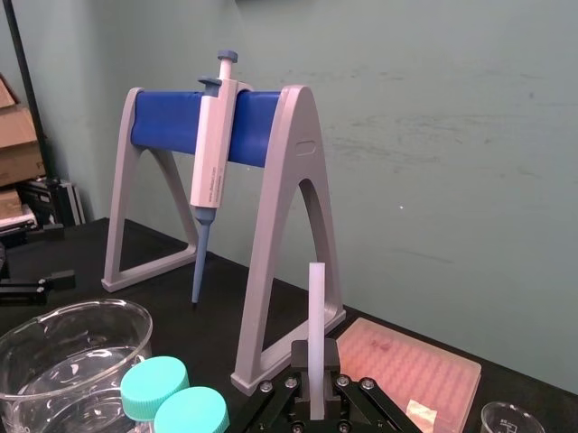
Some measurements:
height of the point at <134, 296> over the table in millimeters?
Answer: It's 0 mm up.
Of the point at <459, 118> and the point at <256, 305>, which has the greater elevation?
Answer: The point at <459, 118> is higher.
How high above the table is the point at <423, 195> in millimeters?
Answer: It's 92 mm up.
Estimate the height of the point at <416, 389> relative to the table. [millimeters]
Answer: It's 48 mm up.
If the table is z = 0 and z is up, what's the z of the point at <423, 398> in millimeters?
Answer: It's 48 mm up.
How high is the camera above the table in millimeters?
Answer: It's 265 mm up.
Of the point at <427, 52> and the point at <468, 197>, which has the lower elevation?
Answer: The point at <468, 197> is lower.
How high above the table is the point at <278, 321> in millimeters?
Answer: It's 0 mm up.
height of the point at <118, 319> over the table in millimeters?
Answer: It's 105 mm up.
